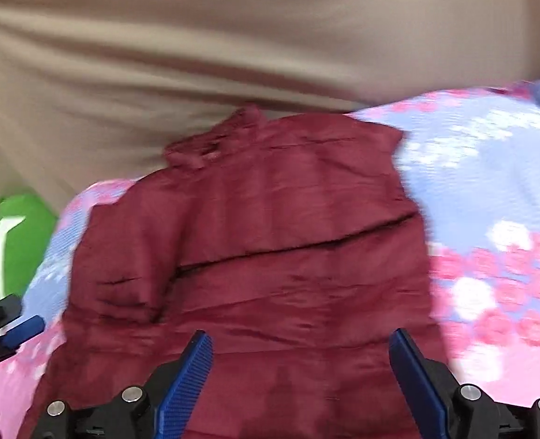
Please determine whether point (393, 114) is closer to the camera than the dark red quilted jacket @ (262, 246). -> no
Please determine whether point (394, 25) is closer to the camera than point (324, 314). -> no
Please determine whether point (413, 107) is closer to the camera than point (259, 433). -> no
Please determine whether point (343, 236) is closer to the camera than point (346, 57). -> yes
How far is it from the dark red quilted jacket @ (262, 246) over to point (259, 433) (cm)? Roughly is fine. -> 17 cm
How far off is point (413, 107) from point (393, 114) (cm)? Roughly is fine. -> 3 cm
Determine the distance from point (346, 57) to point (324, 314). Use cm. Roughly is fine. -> 38 cm
